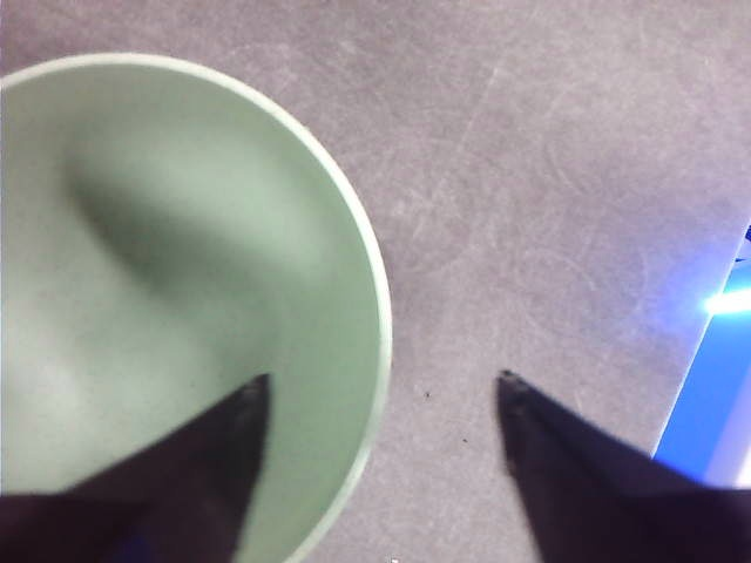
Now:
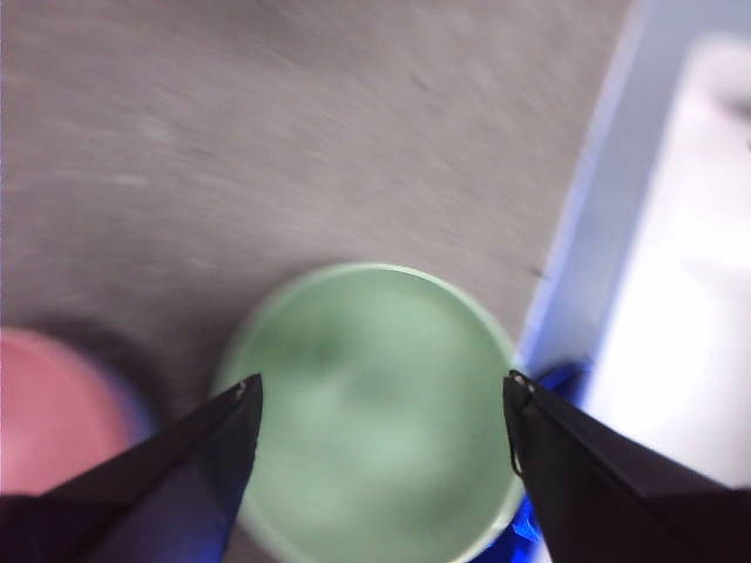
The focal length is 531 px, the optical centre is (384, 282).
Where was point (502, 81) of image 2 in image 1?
out of view
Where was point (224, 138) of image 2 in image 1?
out of view
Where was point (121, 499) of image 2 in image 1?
on the gripper
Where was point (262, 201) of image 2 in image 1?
out of view
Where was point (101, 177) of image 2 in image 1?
out of view
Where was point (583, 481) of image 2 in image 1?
on the gripper
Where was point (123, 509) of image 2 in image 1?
on the gripper
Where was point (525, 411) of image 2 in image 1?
on the gripper
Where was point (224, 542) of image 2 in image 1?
on the gripper
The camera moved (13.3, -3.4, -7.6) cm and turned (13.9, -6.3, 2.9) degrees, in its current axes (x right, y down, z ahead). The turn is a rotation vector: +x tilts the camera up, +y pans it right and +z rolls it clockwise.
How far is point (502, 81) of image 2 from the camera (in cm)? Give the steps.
Same point in image 1: out of view, so can't triangulate
Depth by eye ≈ 38.6 cm
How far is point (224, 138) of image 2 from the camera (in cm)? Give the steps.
Same point in image 1: out of view, so can't triangulate
Depth by eye ≈ 39.3 cm
